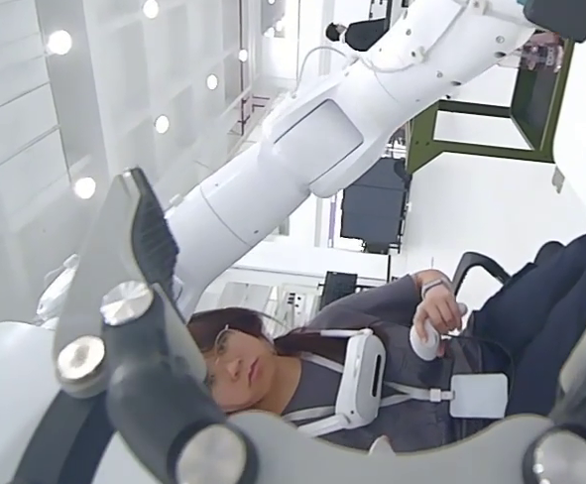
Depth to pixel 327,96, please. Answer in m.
0.44m
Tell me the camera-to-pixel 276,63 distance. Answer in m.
7.23m
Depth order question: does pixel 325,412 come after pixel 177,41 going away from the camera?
No
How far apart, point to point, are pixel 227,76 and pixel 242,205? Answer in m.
7.27m
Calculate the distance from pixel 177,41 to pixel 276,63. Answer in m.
1.50m
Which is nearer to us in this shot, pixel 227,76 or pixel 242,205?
Pixel 242,205
